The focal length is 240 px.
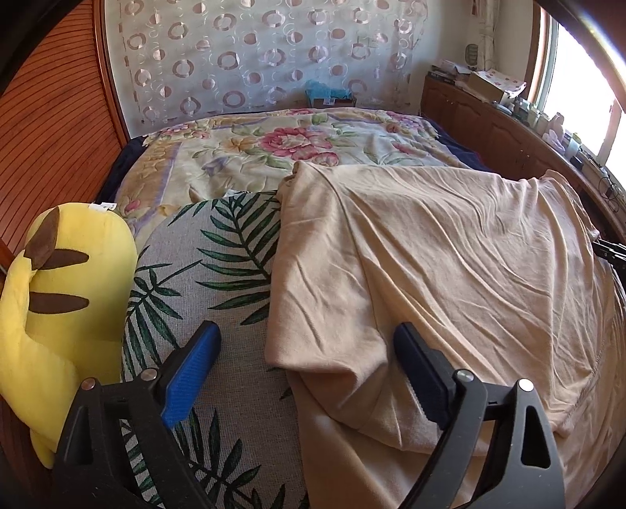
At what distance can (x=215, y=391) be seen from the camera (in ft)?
0.320

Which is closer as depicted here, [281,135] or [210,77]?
[281,135]

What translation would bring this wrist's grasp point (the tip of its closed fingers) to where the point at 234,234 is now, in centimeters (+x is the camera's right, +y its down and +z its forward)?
(-4.7, -5.4, 2.5)

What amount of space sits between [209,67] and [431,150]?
4.900 ft

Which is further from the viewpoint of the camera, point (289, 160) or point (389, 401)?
point (289, 160)

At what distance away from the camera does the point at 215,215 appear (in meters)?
0.166

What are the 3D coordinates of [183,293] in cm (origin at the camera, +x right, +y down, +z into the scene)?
(-7.2, 1.7, 12.8)

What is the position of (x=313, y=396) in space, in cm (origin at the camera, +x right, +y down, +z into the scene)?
(0.3, 5.5, 9.1)

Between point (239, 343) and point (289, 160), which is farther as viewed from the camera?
point (289, 160)

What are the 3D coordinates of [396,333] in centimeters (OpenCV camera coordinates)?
(4.1, 3.2, 10.3)

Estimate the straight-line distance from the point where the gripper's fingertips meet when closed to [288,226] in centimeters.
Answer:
5.7

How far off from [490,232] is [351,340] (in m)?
0.162

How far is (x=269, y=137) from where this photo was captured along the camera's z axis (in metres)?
0.798

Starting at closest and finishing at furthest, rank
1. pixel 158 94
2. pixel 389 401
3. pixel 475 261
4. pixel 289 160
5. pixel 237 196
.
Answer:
pixel 389 401, pixel 475 261, pixel 237 196, pixel 289 160, pixel 158 94

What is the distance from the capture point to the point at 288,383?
102 millimetres

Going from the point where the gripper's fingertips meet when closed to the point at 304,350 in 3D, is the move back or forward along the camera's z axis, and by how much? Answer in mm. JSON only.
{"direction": "back", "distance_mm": 40}

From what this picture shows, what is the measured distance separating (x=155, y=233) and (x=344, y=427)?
0.174 m

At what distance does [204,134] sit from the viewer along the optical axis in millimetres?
803

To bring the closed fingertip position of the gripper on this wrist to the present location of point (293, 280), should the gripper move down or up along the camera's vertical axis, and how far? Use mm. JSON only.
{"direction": "up", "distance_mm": 27}

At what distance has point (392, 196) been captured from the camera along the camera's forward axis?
0.155 metres

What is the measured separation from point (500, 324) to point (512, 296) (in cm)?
3.1

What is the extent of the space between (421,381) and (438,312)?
51 millimetres

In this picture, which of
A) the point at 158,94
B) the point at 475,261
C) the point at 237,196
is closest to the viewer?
the point at 475,261

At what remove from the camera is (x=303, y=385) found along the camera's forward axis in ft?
0.312

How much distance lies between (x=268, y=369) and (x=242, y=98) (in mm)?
1840

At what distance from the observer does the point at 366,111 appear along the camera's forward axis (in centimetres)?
100.7

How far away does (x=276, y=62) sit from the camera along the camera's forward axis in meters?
1.239
